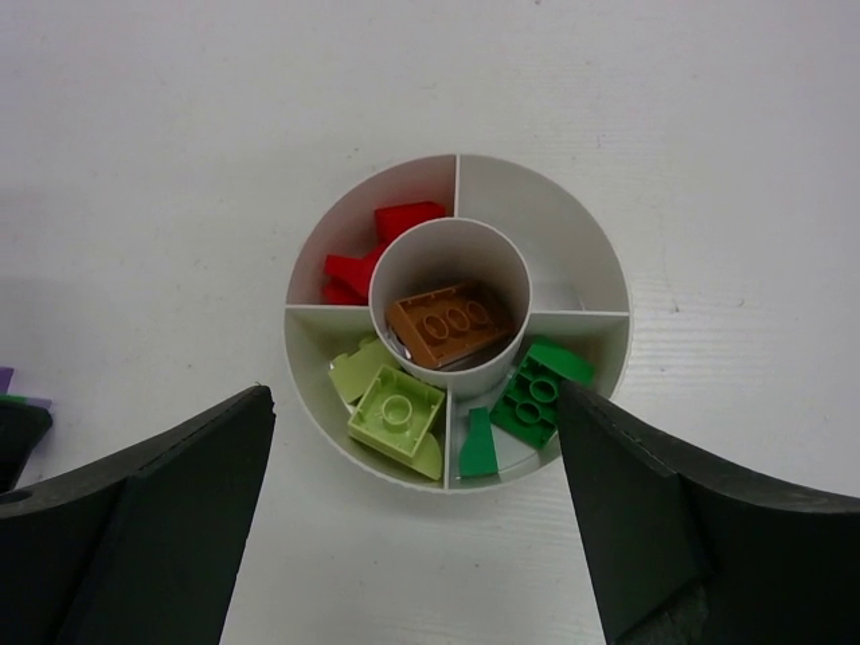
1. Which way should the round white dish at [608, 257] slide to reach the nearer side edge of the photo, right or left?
Right.
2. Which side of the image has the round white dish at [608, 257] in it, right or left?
Right.
